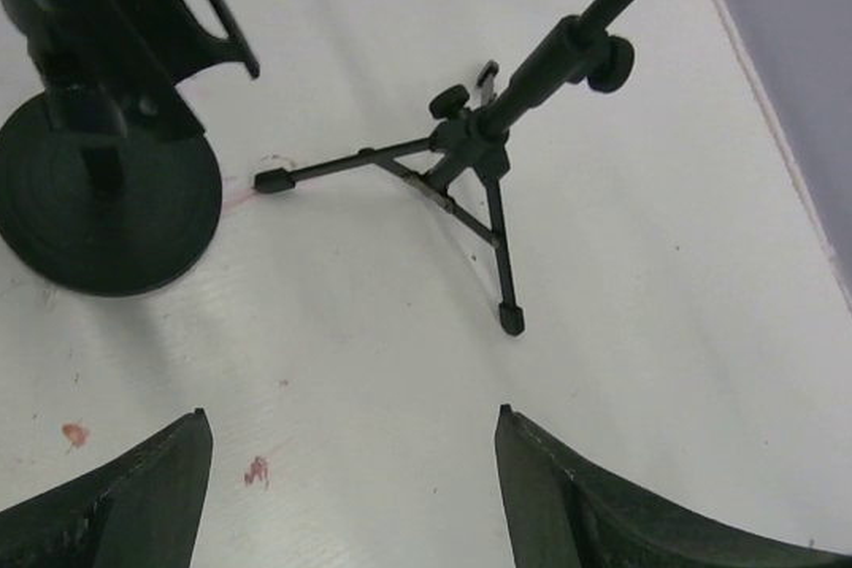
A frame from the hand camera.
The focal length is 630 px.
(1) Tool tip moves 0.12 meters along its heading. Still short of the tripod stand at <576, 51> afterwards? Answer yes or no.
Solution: yes
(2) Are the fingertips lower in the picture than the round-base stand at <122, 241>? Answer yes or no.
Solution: yes
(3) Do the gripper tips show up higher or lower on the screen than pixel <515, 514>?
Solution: higher
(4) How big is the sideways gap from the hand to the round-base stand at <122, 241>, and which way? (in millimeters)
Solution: left 124 millimeters
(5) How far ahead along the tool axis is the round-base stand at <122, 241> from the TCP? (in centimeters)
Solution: 16.5 centimeters
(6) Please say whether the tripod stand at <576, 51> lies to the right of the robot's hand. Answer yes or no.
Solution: yes
